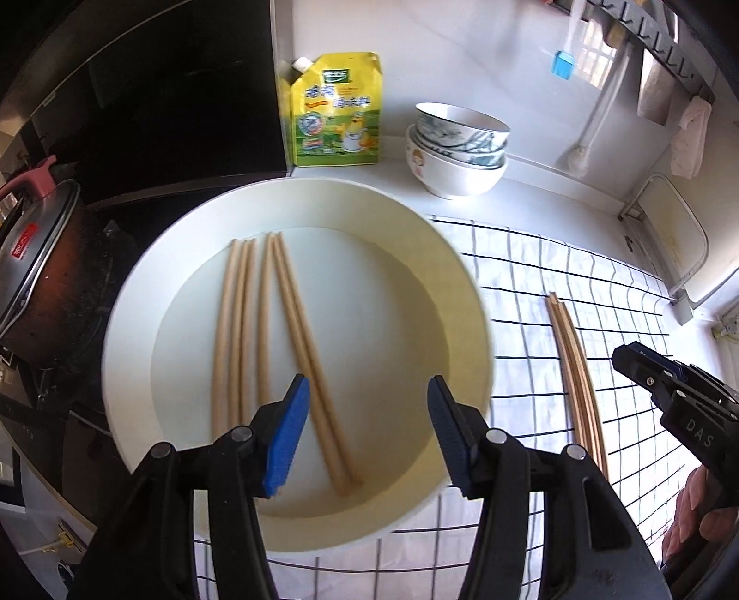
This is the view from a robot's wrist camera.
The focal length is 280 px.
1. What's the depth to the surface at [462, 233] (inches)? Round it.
The depth is 12 inches.
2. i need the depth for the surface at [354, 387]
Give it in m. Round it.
0.21 metres from the camera.
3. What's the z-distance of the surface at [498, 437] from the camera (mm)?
The camera is 72 millimetres from the surface at [498, 437].
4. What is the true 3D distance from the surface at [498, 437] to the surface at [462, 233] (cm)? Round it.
Approximately 27 centimetres.
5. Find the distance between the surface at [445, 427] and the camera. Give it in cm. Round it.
The depth is 9 centimetres.
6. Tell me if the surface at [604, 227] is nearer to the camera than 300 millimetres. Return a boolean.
false
